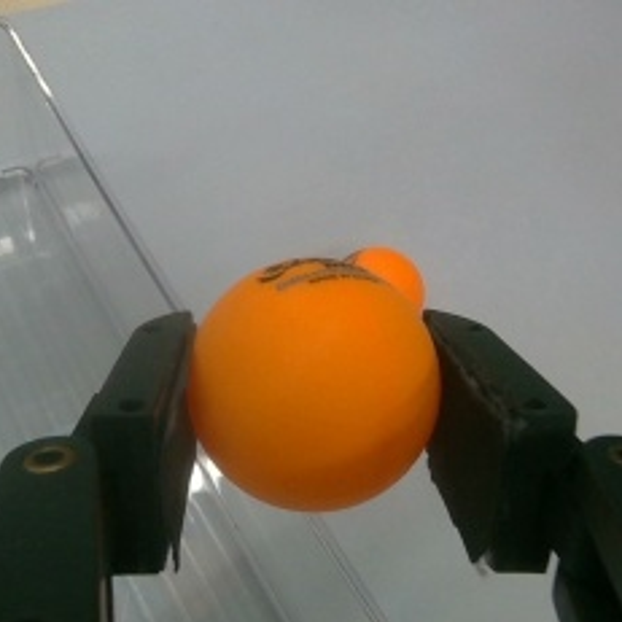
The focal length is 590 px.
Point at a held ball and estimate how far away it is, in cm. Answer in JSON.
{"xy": [313, 389], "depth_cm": 7.0}
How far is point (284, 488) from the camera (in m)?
0.074
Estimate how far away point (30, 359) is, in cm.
22.7
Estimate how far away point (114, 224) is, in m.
0.266
